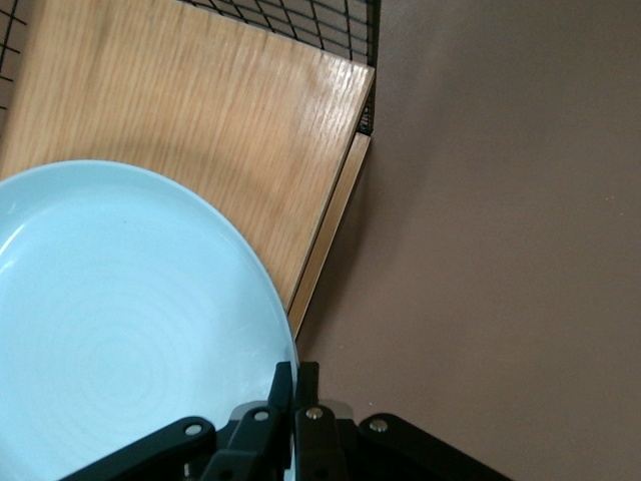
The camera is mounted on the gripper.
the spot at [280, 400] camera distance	5.1 in
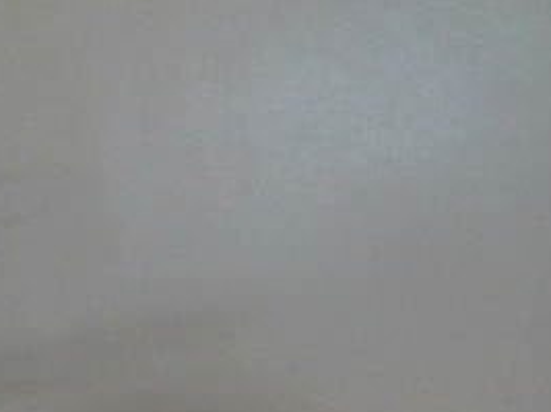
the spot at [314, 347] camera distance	25.1 in
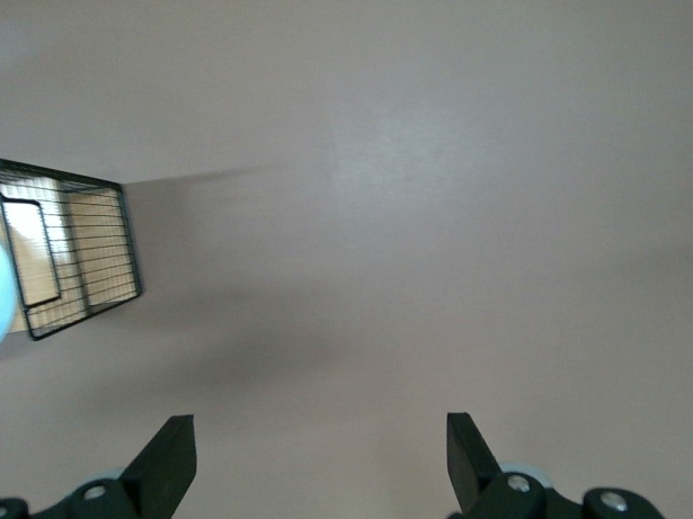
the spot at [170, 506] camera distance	5.1 in
